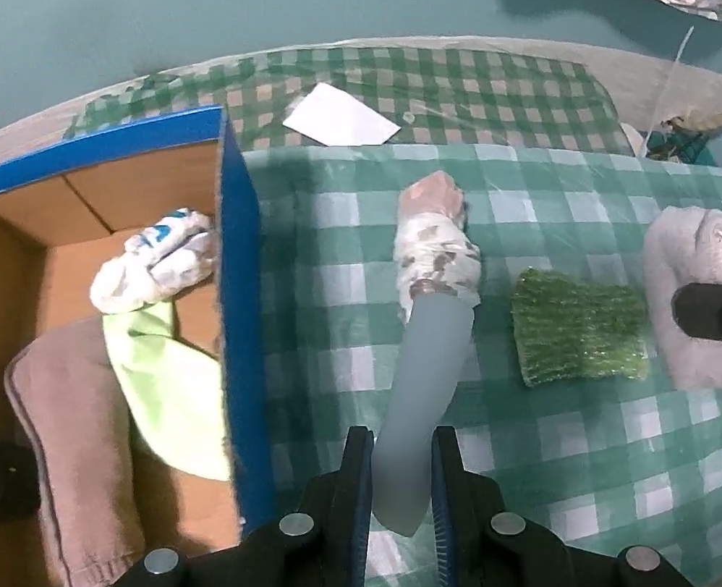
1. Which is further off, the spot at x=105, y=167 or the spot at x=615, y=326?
The spot at x=615, y=326
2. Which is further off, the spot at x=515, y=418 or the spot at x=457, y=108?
The spot at x=457, y=108
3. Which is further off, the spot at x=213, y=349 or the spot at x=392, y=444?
The spot at x=213, y=349
